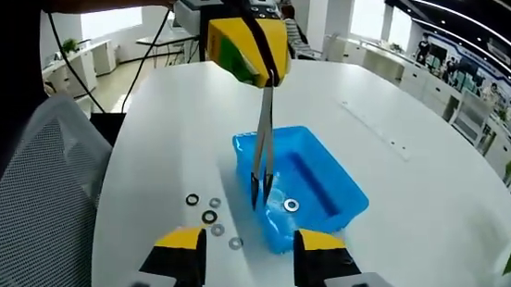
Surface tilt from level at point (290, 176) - 1°
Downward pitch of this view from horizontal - 38°
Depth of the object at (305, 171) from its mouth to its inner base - 0.049m
